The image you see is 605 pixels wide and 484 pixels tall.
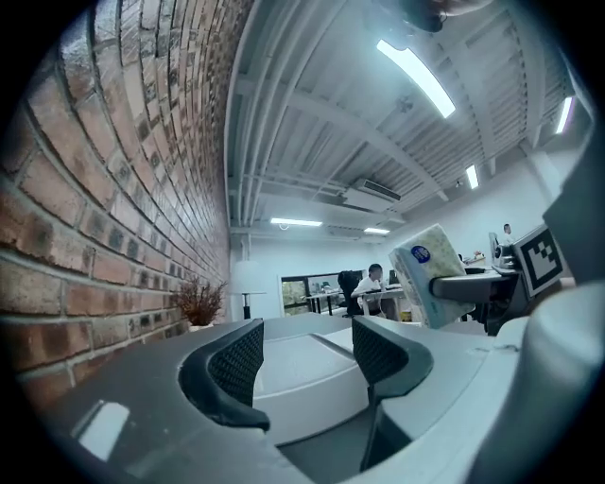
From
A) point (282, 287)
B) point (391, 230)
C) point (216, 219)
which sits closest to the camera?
point (216, 219)

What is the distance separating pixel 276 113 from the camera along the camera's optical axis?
1.287 m

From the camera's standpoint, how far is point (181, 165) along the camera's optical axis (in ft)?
1.447

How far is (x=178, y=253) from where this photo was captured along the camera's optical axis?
19.57 inches

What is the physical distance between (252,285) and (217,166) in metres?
1.240

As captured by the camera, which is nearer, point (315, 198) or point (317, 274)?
point (315, 198)

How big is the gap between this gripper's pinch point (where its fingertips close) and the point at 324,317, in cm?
94.5

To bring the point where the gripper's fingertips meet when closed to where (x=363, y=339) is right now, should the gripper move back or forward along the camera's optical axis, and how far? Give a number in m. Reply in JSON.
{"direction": "back", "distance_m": 0.024}

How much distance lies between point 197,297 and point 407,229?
5333 millimetres

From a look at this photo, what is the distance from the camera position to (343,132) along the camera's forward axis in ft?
5.902

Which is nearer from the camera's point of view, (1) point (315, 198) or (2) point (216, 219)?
(2) point (216, 219)

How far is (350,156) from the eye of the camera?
216.3cm

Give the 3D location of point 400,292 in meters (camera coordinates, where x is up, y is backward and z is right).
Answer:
(-0.535, -1.325, 1.029)

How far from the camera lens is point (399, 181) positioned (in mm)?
2876

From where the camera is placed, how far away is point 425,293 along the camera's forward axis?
0.161m

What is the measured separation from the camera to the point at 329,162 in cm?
235.0

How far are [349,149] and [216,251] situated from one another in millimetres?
2514

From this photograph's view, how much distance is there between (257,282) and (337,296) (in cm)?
371.0

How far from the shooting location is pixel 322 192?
2.878 meters

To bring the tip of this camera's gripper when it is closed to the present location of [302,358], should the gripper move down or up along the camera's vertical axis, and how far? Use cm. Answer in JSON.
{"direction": "down", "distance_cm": 13.6}

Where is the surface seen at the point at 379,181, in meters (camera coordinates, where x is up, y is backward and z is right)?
(1.404, -2.870, 1.694)

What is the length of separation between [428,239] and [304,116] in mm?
2190

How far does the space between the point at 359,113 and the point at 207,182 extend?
2.071m

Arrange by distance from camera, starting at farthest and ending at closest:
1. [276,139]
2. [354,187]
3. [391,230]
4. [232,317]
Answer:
[391,230] > [232,317] > [354,187] > [276,139]

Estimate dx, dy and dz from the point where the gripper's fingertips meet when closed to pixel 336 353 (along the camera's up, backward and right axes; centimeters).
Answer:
(-13.3, -9.3, 4.5)

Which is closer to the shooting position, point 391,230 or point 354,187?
point 354,187

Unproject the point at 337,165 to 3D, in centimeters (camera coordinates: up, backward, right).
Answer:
(143.4, -243.0, 61.9)
